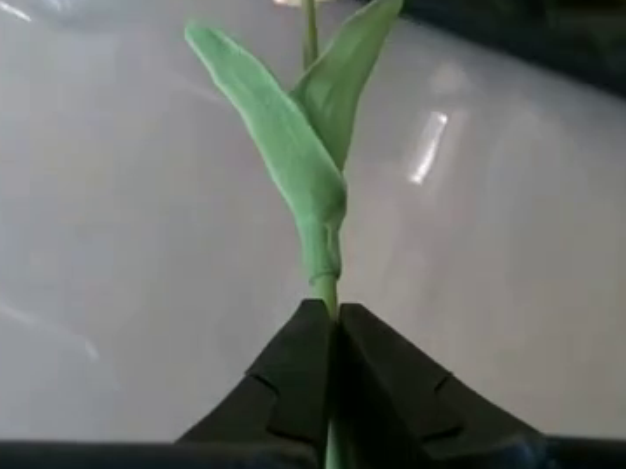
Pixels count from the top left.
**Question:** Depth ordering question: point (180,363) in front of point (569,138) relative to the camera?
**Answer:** Yes.

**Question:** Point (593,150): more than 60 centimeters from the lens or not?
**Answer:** No.

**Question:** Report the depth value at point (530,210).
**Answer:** Around 25.8 centimeters.

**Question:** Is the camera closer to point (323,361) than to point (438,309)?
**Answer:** Yes.

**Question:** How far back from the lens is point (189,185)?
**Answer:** Around 24.0 centimeters.

